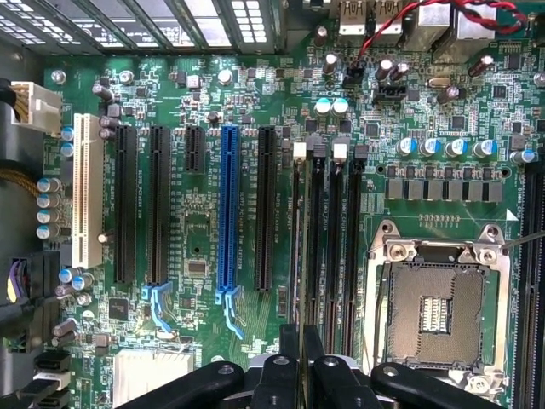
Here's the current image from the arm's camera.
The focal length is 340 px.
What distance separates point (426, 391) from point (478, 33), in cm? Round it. 15cm
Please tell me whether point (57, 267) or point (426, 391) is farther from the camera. point (57, 267)
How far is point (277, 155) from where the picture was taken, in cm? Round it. 19cm
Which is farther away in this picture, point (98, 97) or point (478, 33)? point (98, 97)
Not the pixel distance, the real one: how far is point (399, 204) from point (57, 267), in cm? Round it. 20cm
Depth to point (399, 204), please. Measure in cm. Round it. 19cm
